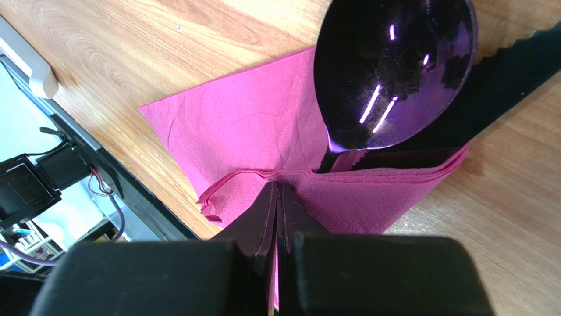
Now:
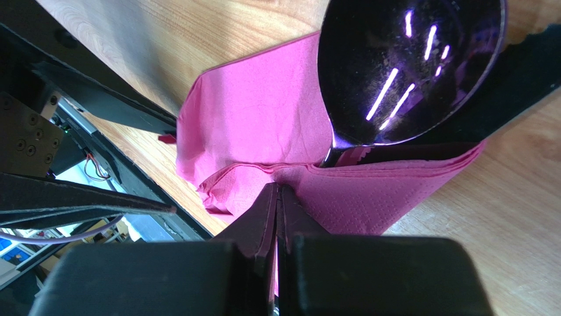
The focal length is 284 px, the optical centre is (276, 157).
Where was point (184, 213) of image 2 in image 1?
[182, 225]
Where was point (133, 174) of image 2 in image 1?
[135, 189]
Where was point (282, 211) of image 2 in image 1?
on the gripper
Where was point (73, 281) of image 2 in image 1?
on the gripper
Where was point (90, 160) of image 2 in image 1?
[94, 176]
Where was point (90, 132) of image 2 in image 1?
[95, 149]
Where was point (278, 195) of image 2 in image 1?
on the gripper
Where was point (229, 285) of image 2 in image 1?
on the gripper
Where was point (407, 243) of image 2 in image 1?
on the gripper
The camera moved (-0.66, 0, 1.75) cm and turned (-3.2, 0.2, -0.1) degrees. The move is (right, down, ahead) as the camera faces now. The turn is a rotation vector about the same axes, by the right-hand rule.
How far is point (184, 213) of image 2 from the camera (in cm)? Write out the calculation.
Same point in image 1: (182, 225)
Lens distortion: small
With the camera's turn undone = (182, 225) rotated by (3.2, -0.2, 0.1) degrees = (182, 208)
Parallax in y = 208 - 213 = -5 px, too small to triangulate
Estimated depth ≈ 34.9 cm
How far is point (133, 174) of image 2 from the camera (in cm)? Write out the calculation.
Same point in image 1: (135, 189)
Lens distortion: small
With the camera's turn undone = (135, 189) rotated by (3.2, -0.2, 0.1) degrees = (134, 173)
Parallax in x = 134 - 133 = 1 px, too small to triangulate
Estimated depth ≈ 39.1 cm
